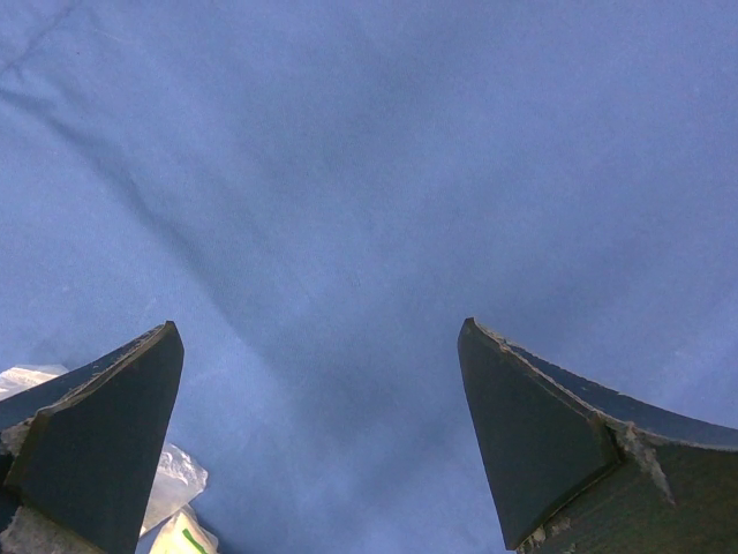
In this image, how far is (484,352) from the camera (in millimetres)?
130

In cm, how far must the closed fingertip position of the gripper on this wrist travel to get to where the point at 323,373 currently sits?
8.7

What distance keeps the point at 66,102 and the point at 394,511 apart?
9.49 inches

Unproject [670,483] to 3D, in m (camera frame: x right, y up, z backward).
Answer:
(0.036, -0.025, -0.062)

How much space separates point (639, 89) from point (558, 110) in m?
0.041

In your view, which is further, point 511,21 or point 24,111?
point 511,21

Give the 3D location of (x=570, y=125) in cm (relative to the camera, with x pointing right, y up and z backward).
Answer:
(9.4, 7.1, -24.3)

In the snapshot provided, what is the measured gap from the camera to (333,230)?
0.751 ft

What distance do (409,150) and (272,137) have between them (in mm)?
63

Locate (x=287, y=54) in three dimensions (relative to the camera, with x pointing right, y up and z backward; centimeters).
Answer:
(-3.7, 10.1, -22.3)

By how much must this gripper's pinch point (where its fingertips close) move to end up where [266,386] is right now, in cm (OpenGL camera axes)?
(-3.2, -3.3, -7.8)

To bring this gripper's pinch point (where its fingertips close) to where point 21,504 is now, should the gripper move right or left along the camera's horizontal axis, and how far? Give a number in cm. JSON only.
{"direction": "left", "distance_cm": 3.5}

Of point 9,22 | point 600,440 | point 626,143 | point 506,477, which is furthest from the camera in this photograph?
point 626,143

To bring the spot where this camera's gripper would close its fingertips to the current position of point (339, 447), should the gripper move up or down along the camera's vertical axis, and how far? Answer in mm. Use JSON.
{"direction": "down", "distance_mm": 62}

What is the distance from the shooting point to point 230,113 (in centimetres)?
22.0

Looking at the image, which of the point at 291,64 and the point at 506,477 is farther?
the point at 291,64

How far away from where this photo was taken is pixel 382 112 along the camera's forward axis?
9.07 inches

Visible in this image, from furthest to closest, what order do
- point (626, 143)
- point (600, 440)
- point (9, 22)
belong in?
1. point (626, 143)
2. point (9, 22)
3. point (600, 440)

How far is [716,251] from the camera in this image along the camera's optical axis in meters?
0.256

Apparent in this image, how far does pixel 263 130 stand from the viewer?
0.730ft

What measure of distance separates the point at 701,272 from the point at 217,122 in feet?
0.791

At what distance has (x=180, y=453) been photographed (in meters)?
0.221

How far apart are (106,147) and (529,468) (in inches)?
8.22

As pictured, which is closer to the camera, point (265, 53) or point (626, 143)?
point (265, 53)

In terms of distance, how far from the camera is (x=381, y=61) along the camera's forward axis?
0.229 m

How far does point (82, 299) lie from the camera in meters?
0.213

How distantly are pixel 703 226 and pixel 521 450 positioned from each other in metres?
0.206
